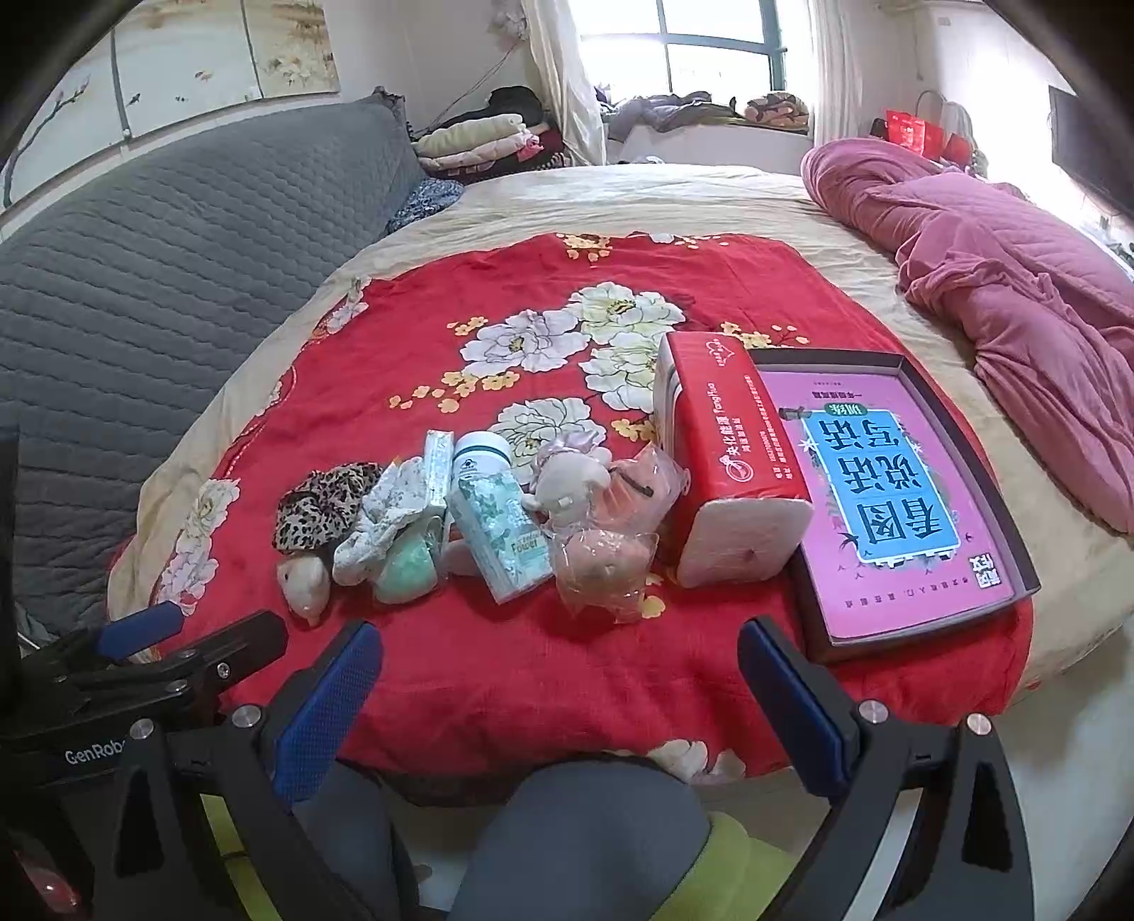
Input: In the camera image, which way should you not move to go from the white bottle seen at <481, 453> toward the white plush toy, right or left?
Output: right
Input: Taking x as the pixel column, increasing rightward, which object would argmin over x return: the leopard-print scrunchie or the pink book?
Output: the leopard-print scrunchie
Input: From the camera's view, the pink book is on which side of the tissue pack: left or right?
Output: right
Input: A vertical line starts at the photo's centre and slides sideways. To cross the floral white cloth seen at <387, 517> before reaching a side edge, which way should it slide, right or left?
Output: left
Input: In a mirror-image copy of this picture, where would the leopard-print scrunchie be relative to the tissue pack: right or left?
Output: right
